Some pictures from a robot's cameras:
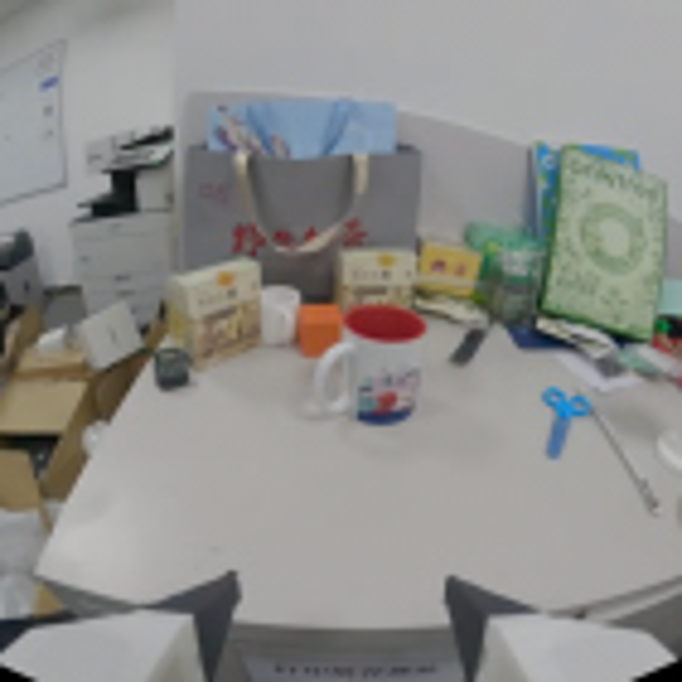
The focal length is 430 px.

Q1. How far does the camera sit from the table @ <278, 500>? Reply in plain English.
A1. The table @ <278, 500> sits about 321 mm away.

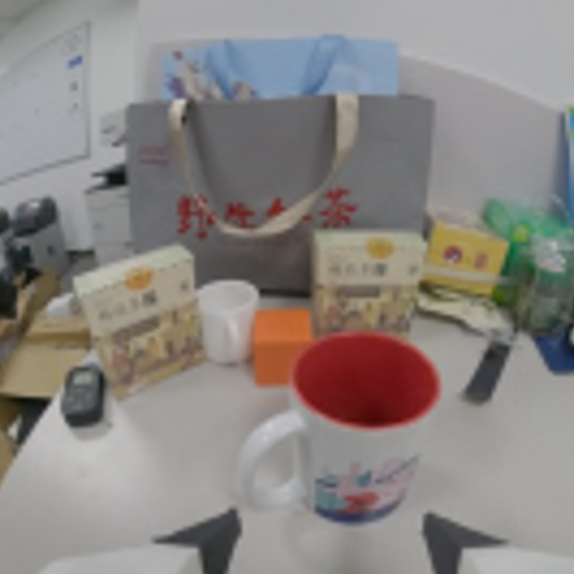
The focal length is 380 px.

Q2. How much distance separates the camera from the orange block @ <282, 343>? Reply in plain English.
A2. Depth: 304 mm.

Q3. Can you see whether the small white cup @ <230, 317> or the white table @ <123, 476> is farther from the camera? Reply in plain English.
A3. The small white cup.

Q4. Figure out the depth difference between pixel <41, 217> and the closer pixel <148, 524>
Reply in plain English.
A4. Looks like 2249 mm.

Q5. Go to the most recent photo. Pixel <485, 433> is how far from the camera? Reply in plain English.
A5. It's roughly 255 mm from the lens.

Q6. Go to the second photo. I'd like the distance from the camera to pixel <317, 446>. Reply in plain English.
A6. It's about 174 mm away.

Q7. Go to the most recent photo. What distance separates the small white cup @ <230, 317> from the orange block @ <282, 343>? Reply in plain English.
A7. Just about 51 mm.

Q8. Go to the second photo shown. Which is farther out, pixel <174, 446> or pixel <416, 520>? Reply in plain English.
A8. Probably pixel <174, 446>.

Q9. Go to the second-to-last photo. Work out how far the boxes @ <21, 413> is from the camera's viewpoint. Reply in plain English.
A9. Around 1219 mm.

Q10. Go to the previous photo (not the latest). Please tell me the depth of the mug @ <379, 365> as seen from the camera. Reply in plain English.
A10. That's 379 mm.

